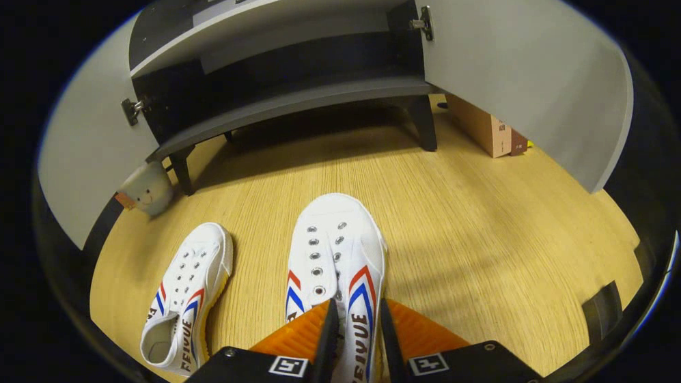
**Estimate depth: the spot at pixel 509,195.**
Roughly 0.216 m from the viewpoint.

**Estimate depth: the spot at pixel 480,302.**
Roughly 0.135 m from the viewpoint.

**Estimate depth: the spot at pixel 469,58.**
Roughly 0.132 m from the viewpoint.

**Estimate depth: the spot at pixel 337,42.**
Roughly 0.393 m from the viewpoint.

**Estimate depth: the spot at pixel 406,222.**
Roughly 0.224 m from the viewpoint.

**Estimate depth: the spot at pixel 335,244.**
Roughly 0.169 m from the viewpoint.

